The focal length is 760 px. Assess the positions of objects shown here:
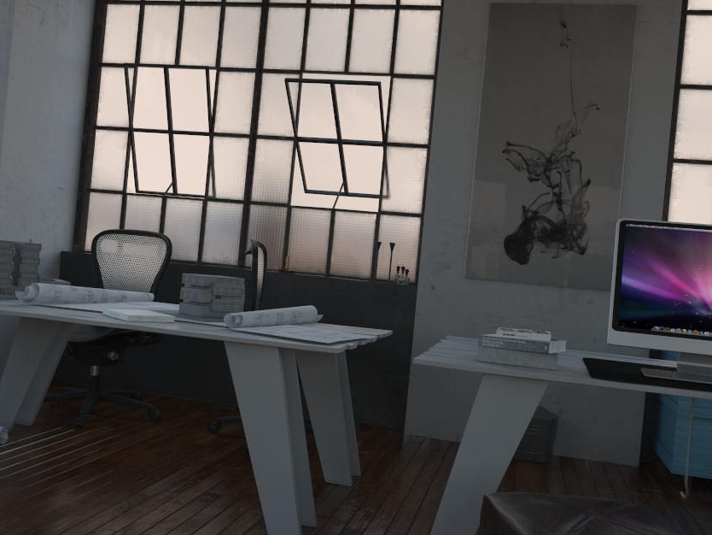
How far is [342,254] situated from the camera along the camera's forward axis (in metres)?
5.02

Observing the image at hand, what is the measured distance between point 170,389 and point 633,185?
321 cm

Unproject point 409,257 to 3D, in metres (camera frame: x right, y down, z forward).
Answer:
(0.35, -0.06, 4.92)

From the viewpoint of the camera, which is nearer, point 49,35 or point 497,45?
point 497,45

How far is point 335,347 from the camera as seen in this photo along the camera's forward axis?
2606 mm

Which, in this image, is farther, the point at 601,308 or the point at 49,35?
the point at 49,35

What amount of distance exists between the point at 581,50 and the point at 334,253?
1.97 m

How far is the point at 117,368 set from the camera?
5.18 metres

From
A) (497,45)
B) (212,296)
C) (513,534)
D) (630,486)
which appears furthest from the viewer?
(497,45)

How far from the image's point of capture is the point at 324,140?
16.5 ft

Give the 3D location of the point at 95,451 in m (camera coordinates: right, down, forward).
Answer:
(-1.23, 0.87, 3.58)

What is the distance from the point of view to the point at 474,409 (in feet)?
8.25

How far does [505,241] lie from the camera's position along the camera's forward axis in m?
4.45

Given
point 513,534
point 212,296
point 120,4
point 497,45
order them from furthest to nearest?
point 120,4 → point 497,45 → point 212,296 → point 513,534

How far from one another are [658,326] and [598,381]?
1.65 feet

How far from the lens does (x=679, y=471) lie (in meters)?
3.83

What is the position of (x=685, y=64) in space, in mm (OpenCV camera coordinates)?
(1995, -1229, 4567)

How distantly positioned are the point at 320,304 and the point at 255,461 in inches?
88.0

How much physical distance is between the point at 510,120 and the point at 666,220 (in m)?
1.13

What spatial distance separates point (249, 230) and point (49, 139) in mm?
1449

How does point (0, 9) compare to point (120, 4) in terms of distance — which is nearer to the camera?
point (0, 9)

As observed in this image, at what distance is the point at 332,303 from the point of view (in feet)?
16.0

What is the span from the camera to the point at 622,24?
4.33m
